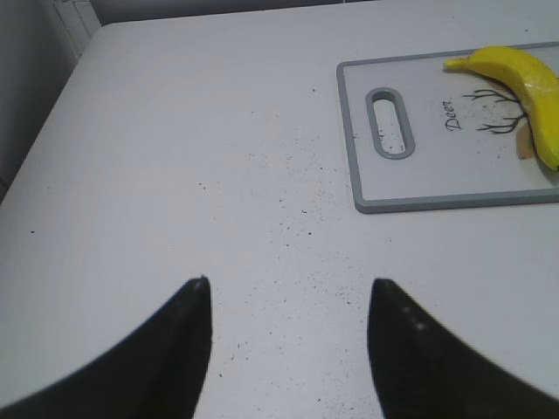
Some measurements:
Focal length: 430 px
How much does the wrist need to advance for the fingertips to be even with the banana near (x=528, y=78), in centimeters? About 34.7 centimeters, forward only.
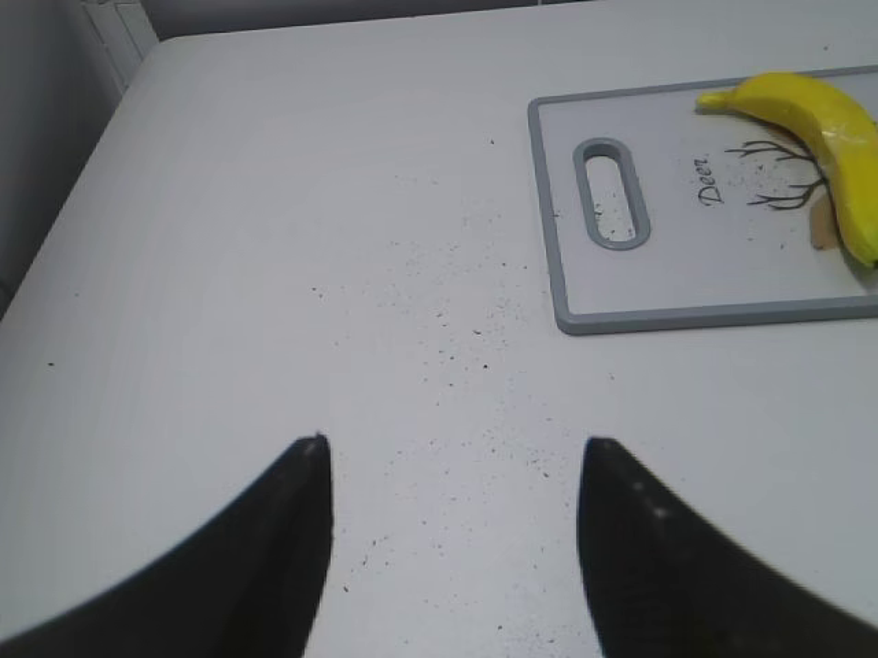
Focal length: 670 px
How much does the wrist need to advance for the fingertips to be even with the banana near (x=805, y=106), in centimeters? About 36.6 centimeters, forward only.
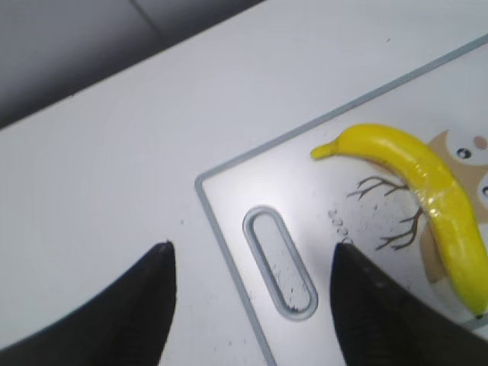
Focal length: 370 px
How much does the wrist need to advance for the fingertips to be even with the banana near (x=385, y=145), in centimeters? About 20.4 centimeters, forward only.
